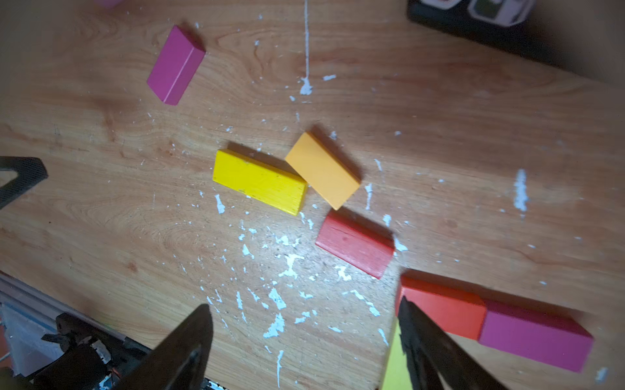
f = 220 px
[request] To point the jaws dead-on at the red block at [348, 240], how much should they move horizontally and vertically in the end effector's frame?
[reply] right 3.4 cm, then down 2.9 cm
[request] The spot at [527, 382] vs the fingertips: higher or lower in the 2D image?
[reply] lower
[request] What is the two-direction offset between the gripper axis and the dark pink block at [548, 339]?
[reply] right 16.7 cm, then down 6.6 cm
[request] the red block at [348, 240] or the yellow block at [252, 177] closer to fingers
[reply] the red block
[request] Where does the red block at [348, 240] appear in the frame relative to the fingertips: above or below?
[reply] above
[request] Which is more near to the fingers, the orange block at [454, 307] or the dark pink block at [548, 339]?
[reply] the orange block
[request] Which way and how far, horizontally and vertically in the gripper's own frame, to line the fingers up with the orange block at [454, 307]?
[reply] right 11.2 cm, then down 6.1 cm
